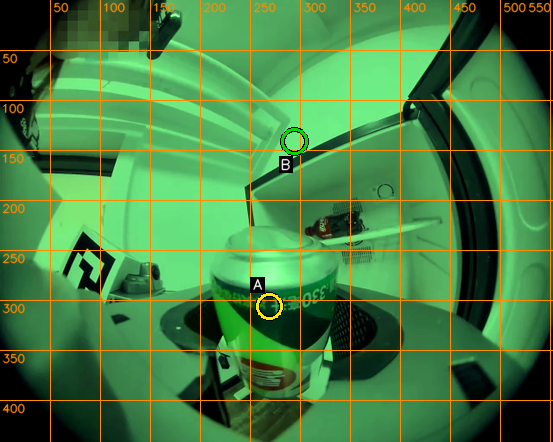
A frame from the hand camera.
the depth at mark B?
Around 85.6 cm
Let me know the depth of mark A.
Around 5.5 cm
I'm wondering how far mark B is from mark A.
Around 102.3 cm
